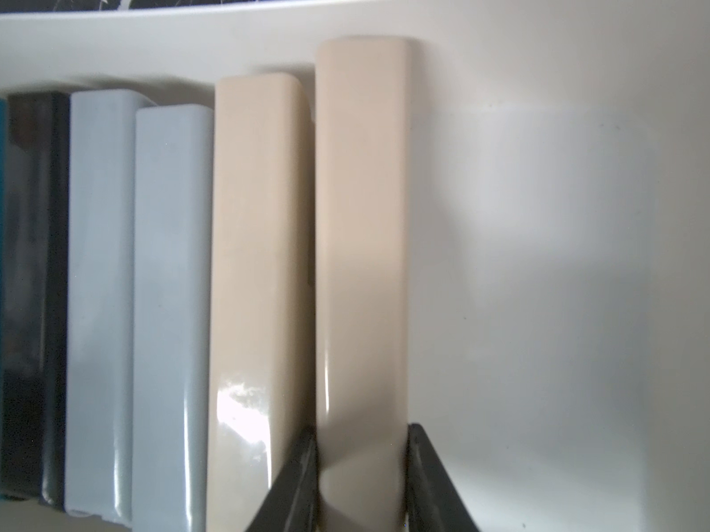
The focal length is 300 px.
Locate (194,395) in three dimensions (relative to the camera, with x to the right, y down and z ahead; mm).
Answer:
(-48, 37, 93)

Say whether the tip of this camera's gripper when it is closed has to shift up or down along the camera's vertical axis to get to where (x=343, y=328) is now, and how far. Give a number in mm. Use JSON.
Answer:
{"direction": "up", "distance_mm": 36}

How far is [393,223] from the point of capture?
0.08m

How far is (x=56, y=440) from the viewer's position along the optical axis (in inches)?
4.03

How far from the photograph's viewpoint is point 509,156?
111 mm

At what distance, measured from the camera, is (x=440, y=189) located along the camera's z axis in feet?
0.38

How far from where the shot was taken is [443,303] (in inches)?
4.46

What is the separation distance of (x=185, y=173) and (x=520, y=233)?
0.12 metres

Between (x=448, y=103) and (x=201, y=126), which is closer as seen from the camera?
(x=201, y=126)

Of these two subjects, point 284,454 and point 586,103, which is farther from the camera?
point 586,103

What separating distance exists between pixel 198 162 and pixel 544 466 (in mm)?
151

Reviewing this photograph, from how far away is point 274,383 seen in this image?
85mm

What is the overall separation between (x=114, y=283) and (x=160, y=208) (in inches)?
1.09

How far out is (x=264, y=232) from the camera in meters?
0.09

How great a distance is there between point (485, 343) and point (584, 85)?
0.296ft

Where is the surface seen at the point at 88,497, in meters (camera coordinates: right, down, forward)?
(-0.087, 0.071, 0.101)

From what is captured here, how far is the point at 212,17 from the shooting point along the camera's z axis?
9.4 centimetres

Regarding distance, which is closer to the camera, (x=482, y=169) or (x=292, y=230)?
(x=292, y=230)

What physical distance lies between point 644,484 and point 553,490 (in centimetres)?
3.0

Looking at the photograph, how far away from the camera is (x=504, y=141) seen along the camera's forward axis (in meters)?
0.11

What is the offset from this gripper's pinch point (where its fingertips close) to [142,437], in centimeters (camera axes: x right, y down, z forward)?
(-7.1, -0.2, 0.1)

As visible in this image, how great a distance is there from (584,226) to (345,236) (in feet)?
0.29

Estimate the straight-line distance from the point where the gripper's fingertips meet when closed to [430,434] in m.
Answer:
0.03

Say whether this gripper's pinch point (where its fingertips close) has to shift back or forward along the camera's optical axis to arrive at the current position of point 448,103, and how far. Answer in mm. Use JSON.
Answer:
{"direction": "forward", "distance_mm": 20}

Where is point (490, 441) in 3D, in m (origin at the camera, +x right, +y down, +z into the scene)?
(0.050, 0.061, 0.108)
